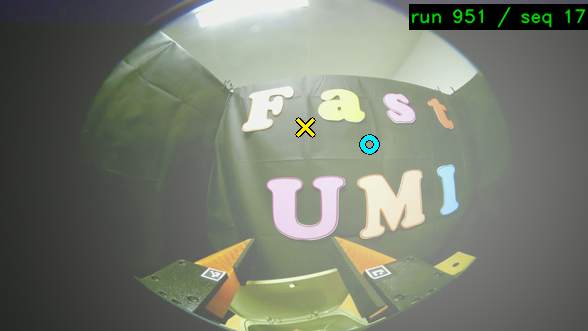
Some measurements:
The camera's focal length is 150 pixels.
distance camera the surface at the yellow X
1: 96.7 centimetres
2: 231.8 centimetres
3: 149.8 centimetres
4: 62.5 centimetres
4

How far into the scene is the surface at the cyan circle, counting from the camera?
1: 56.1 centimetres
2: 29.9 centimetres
1

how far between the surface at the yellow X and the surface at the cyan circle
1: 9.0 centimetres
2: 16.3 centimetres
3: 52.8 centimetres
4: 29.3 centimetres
4

